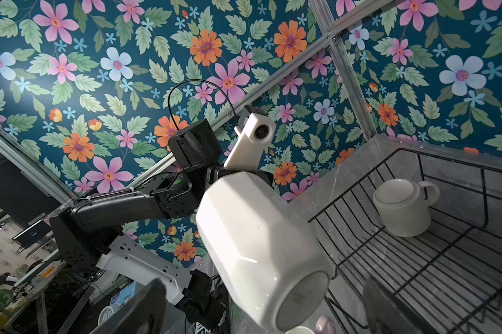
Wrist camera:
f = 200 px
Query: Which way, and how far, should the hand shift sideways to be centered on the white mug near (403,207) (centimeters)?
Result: My estimate is 26.7 cm right.
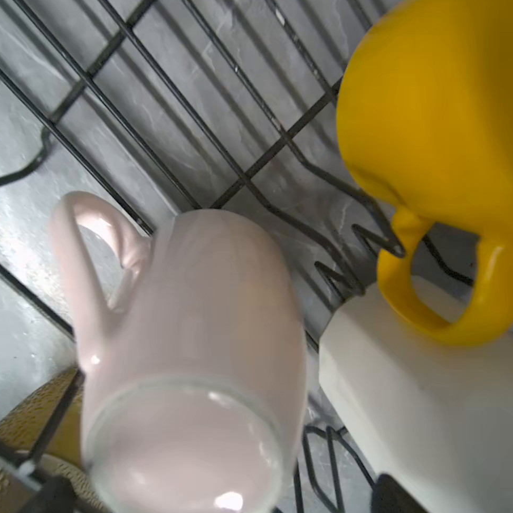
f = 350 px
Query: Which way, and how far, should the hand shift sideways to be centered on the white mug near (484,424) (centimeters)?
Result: My estimate is 8.2 cm right.
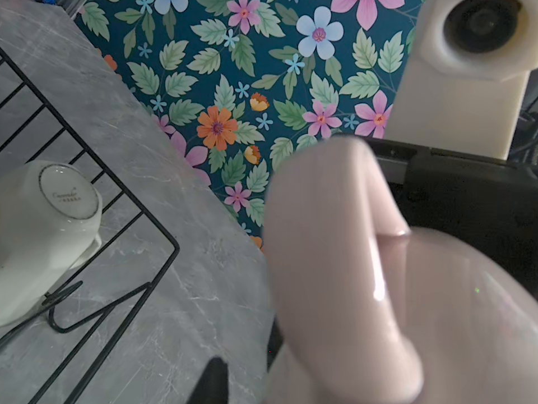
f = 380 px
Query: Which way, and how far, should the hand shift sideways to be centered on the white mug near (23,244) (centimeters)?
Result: My estimate is 17.1 cm left.
